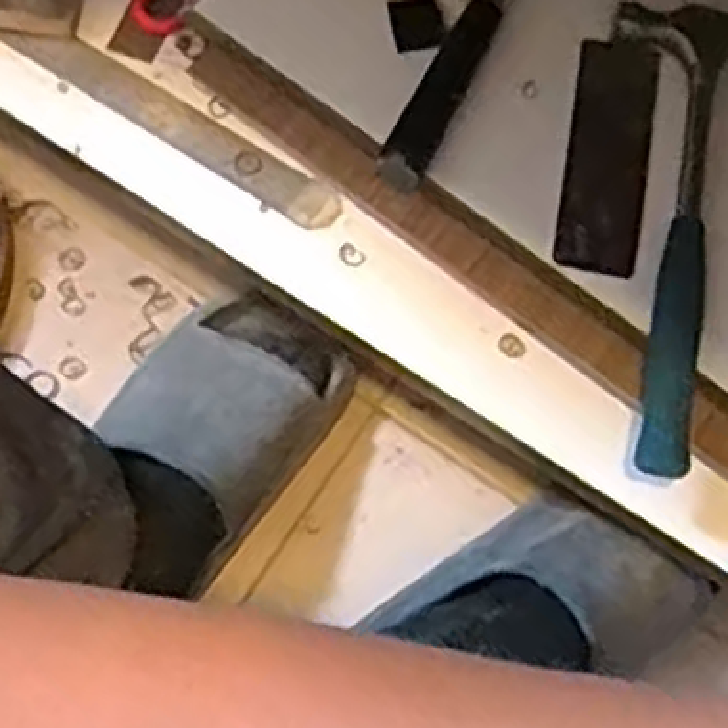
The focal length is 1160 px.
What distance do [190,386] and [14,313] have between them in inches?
6.93

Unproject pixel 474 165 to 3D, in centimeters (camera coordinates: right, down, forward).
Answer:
(5.7, -10.3, 59.9)

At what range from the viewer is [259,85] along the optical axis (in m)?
0.64

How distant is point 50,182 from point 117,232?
64 millimetres

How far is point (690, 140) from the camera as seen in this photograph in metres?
0.59

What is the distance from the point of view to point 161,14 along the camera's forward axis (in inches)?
26.47

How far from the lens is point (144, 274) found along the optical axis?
773mm

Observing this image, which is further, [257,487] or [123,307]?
[123,307]

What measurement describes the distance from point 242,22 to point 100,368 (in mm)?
257

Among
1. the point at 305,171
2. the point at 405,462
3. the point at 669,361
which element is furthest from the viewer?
the point at 405,462

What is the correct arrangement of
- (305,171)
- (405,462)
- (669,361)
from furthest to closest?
(405,462)
(305,171)
(669,361)

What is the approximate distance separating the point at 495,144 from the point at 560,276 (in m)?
0.08

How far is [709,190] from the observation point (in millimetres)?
587

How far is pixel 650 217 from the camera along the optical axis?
0.59 meters

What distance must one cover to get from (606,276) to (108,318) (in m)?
0.34

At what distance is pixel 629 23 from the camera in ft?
2.01

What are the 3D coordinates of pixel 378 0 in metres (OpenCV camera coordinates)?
(0.008, -0.199, 0.628)

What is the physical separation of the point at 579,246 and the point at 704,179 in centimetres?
7.1

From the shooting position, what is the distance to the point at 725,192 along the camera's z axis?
585 mm

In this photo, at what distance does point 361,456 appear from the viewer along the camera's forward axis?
2.464 feet

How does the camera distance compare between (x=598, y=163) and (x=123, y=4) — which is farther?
(x=123, y=4)

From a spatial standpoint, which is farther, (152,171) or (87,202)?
(87,202)

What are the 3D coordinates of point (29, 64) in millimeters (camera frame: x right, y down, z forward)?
(-192, -172, 656)
